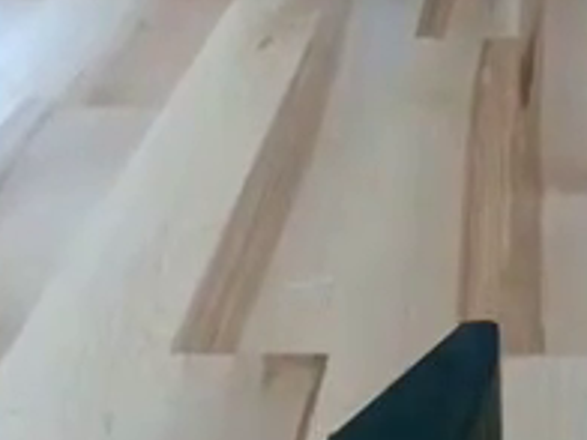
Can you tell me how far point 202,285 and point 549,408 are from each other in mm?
112

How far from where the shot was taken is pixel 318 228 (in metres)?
0.31

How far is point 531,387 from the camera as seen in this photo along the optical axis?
0.24 m

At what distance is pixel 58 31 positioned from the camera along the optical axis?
453mm

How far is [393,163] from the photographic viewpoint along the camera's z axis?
0.33m

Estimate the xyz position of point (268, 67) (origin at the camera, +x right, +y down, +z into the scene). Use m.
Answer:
(-0.008, -0.061, 0.403)

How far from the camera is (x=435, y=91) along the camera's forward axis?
369mm

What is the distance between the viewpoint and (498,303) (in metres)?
0.27

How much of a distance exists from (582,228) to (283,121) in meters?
0.12

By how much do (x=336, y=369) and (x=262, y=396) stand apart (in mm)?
20

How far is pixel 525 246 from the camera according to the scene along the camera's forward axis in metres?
0.29

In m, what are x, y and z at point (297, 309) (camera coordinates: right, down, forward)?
(0.003, 0.025, 0.283)

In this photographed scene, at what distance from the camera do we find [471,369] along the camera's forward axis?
0.299 ft

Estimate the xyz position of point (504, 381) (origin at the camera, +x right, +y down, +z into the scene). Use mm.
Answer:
(54, 42, 246)

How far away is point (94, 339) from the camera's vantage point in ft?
0.94

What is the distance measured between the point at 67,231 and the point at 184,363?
0.08 m

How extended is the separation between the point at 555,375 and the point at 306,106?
164 mm
